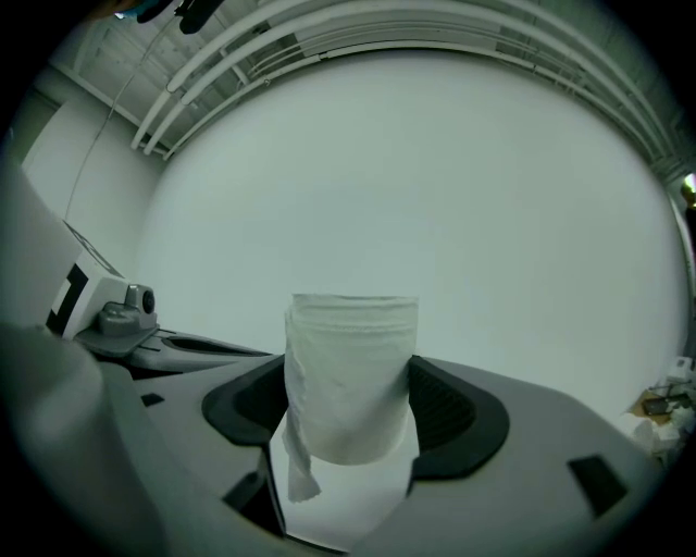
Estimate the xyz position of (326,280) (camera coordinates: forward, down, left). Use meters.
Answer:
(0.320, 0.007, 0.045)

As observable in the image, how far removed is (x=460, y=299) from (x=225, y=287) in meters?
0.552

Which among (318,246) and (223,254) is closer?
(318,246)

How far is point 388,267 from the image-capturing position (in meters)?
0.297

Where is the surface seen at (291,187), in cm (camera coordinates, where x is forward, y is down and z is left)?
(38.7, -23.4, 15.1)

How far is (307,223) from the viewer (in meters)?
0.354

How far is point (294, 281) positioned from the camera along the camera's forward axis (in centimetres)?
33.8

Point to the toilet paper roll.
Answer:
(351, 381)

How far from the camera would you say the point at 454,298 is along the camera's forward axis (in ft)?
0.856

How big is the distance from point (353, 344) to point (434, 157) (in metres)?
0.440

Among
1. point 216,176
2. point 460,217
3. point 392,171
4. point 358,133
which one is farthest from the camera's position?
point 216,176

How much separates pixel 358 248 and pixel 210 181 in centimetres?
76.2

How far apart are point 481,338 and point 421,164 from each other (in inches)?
15.03

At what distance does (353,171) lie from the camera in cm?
35.1

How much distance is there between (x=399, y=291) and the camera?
0.285 m

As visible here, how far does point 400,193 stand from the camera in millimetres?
315

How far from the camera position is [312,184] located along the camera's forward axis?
1.221ft

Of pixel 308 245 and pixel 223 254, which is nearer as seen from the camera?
pixel 308 245
